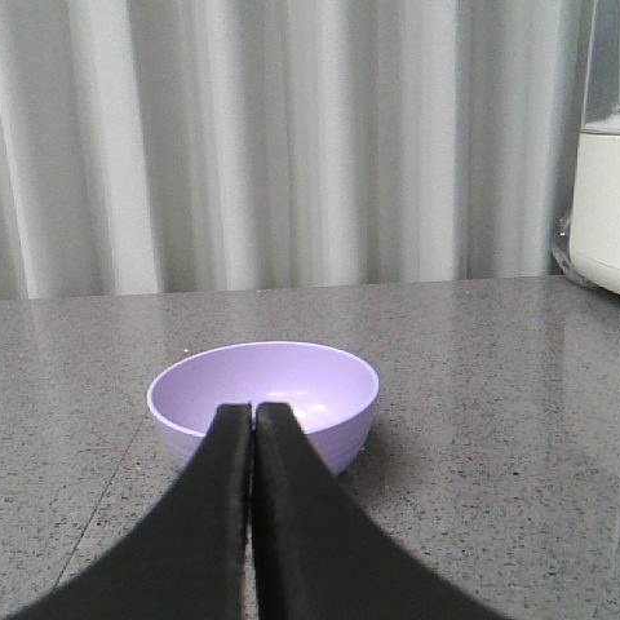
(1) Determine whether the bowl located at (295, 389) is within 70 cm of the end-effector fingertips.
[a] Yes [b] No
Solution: [a]
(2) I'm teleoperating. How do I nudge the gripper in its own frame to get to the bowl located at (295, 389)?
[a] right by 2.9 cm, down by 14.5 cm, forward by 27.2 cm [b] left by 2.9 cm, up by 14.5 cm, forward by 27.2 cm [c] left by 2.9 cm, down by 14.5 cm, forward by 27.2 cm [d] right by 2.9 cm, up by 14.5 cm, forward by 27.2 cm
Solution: [a]
